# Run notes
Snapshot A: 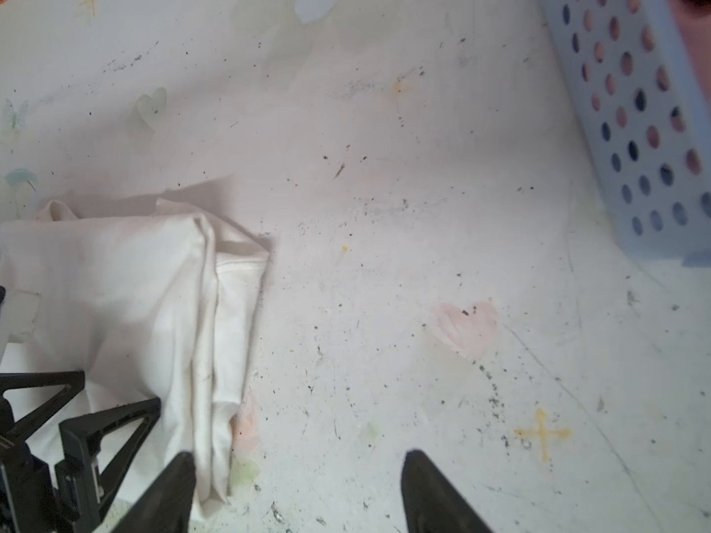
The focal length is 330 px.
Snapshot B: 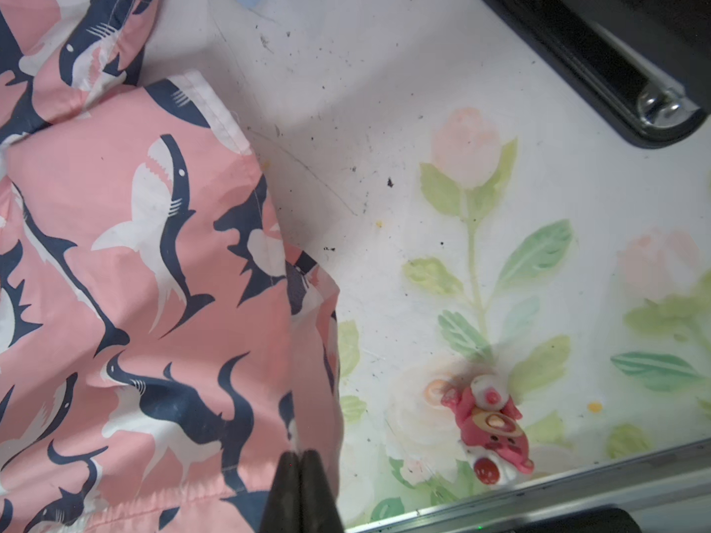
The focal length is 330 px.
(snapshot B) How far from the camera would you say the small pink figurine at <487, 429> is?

21.6 cm

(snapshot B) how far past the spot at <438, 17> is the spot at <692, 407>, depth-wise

3.4 cm

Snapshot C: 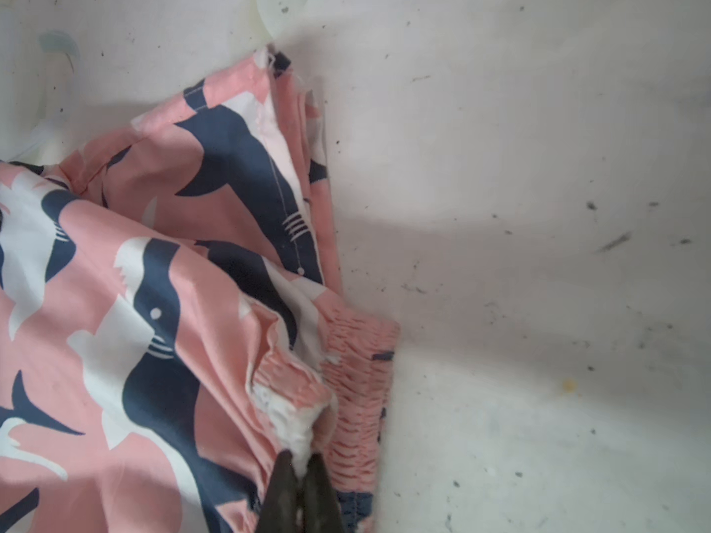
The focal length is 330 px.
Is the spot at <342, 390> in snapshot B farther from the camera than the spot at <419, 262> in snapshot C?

Yep

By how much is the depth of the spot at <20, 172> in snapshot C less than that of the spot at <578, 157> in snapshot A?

6.5 cm

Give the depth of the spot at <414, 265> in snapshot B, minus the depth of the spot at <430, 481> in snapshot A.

16.5 cm

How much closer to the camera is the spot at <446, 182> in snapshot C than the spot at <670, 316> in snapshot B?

9.5 cm

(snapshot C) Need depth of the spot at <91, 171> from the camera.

18.0 cm

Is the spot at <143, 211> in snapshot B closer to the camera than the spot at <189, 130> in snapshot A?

Yep

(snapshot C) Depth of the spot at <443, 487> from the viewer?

14.2 cm

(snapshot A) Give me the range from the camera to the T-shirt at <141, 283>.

23.6 cm

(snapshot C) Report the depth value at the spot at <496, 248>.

14.4 cm

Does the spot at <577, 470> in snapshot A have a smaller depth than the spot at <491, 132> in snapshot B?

Yep

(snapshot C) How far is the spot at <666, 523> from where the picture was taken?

12.7 cm

